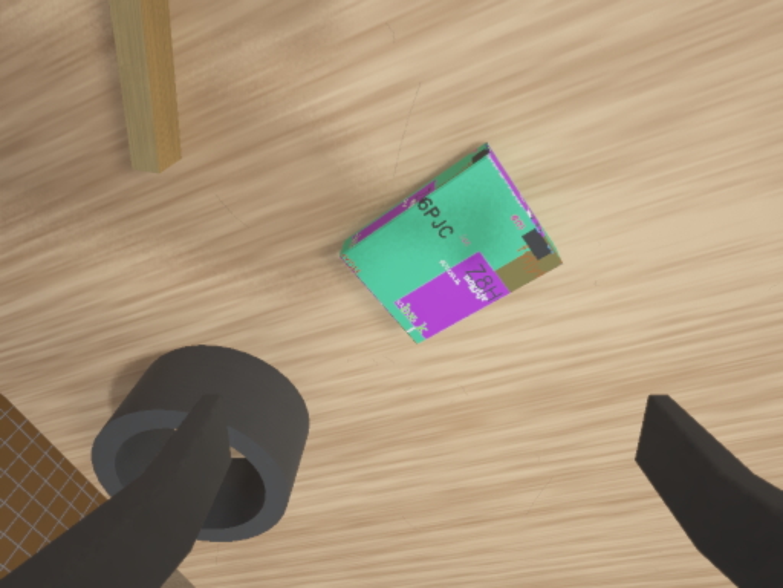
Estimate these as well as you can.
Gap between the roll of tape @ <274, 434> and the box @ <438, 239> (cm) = 8
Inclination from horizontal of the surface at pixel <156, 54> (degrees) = 90
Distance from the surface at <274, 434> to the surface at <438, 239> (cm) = 12
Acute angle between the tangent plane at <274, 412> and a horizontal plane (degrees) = 90
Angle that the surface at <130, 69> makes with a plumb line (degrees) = 90
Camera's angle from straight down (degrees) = 32
